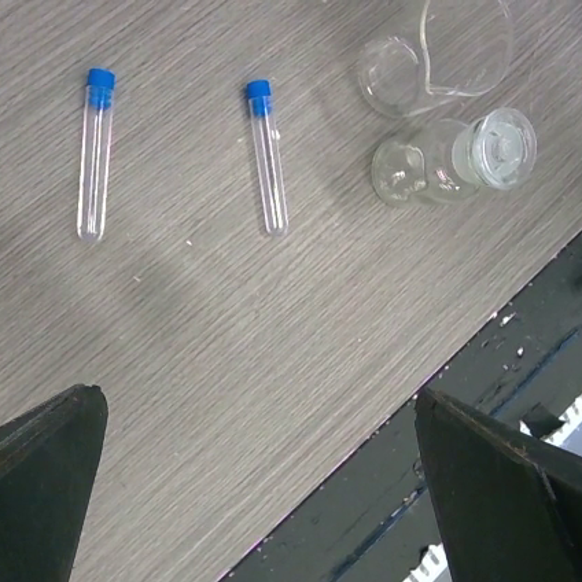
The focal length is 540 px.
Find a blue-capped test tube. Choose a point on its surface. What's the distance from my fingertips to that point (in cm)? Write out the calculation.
Where the fingertips would meet: at (259, 398), depth ≈ 14.9 cm
Blue-capped test tube: at (265, 136), depth ≈ 30.4 cm
Forward = object depth - fingertip depth = 30.4 - 14.9 = 15.5 cm
Right of the fingertips ≈ 0.0 cm
Down from the fingertips ≈ -12.9 cm
Straight-line distance = √(forward² + right² + down²) = √(15.5² + 0.0² + (-12.9)²) = 20.2 cm
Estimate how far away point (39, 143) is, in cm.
26.4
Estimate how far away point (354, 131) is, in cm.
32.5
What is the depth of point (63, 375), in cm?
28.3
